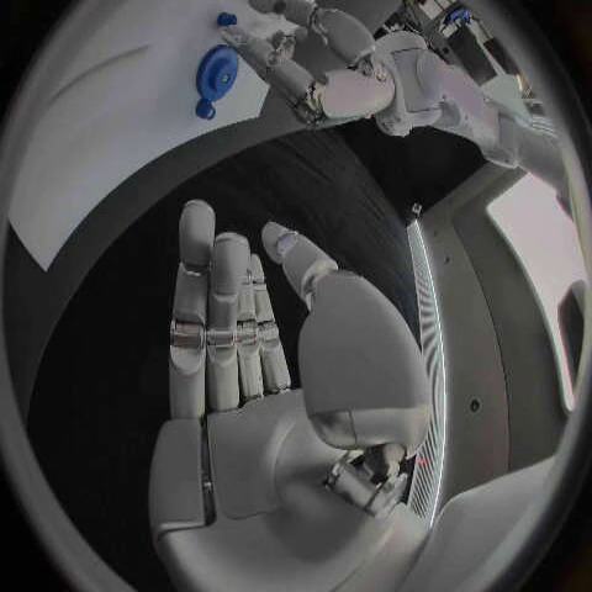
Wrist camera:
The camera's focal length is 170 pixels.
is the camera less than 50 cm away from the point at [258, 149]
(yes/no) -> no
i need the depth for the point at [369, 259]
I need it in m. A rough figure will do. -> 1.31
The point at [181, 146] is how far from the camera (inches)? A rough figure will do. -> 7
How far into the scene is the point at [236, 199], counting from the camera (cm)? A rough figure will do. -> 77
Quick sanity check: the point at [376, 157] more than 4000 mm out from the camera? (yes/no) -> no
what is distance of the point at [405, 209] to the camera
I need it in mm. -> 2299
